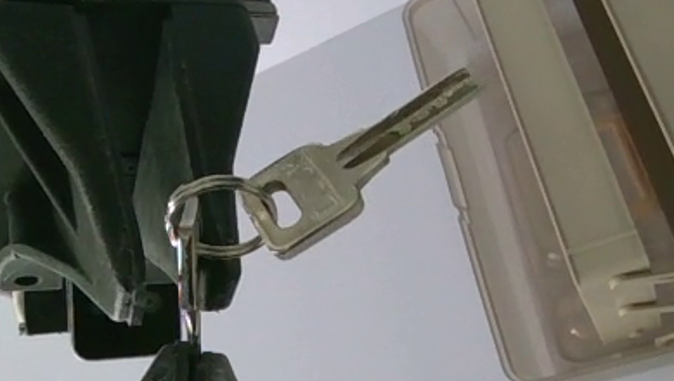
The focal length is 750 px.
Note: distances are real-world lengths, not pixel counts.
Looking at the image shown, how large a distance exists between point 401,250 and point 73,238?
664 mm

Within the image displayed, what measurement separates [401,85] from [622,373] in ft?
1.396

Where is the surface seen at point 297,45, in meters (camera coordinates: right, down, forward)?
(-0.055, -0.184, 0.991)

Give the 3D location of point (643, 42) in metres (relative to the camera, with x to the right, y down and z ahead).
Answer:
(0.187, -0.090, 0.506)

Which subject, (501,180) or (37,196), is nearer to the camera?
(37,196)

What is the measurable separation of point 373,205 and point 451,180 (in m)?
0.097

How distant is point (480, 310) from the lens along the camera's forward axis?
2.482ft

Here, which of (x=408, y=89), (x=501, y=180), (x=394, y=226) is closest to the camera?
(x=501, y=180)

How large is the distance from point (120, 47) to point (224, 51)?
1.09 inches

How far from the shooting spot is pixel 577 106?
540 mm

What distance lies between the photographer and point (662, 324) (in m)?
0.577

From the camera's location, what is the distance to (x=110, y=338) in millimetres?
264

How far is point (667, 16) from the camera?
509 mm

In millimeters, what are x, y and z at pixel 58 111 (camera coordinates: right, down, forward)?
(-62, -18, 164)

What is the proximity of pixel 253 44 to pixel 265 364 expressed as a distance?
0.686m

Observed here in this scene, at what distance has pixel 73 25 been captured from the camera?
0.575ft

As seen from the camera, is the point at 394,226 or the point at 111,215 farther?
the point at 394,226

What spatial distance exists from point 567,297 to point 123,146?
1.900 ft

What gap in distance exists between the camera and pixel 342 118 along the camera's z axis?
3.043 ft

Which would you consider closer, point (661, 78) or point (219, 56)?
point (219, 56)

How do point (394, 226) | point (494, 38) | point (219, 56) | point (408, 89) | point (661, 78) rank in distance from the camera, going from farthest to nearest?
point (408, 89) → point (394, 226) → point (494, 38) → point (661, 78) → point (219, 56)

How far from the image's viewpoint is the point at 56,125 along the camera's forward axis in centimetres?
16.2

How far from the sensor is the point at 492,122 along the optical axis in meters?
0.799
